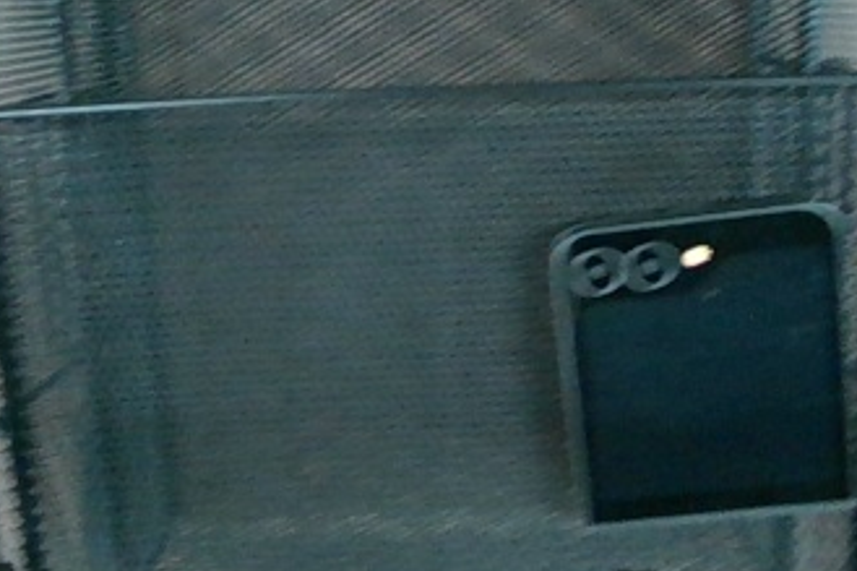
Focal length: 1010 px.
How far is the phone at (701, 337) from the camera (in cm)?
27.1
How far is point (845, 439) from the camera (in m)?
0.26
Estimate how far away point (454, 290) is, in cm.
39.7
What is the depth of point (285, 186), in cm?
39.1
